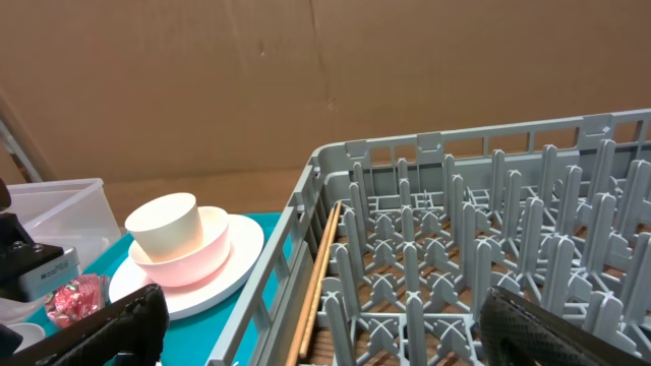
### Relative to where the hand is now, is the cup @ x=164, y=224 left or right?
left

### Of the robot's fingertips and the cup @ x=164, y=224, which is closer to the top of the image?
the cup @ x=164, y=224

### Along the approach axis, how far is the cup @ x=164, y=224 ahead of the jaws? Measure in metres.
0.229m

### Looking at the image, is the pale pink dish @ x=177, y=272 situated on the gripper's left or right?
left

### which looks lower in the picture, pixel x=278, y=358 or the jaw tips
pixel x=278, y=358

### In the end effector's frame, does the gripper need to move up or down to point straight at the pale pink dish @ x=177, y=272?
down

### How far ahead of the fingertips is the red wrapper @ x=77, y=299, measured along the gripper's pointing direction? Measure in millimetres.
211mm

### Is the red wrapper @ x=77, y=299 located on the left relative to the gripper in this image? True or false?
true

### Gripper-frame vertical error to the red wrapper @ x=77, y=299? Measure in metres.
0.207m down

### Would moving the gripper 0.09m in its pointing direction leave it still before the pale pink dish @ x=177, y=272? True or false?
true

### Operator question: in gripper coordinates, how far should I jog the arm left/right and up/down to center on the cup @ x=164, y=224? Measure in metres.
0.172m left and 0.117m down

